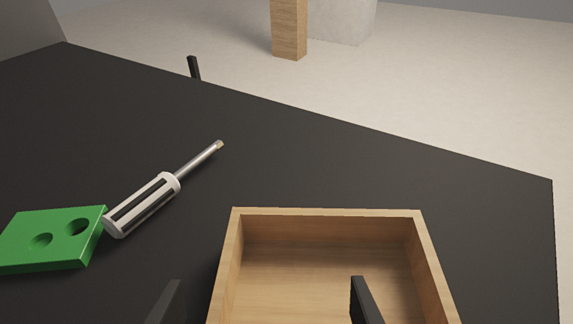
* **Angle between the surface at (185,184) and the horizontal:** 0 deg
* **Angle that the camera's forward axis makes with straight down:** 50 deg
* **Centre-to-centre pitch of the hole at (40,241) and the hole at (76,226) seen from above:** 0.03 m
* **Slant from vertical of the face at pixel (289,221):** 0 deg
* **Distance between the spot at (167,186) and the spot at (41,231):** 0.11 m
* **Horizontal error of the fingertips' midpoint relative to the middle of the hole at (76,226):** 0.20 m
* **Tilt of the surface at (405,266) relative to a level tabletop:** 1 deg
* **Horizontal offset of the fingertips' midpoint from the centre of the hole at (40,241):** 0.21 m
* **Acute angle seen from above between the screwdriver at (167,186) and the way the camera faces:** 34 deg
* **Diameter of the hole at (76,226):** 0.02 m
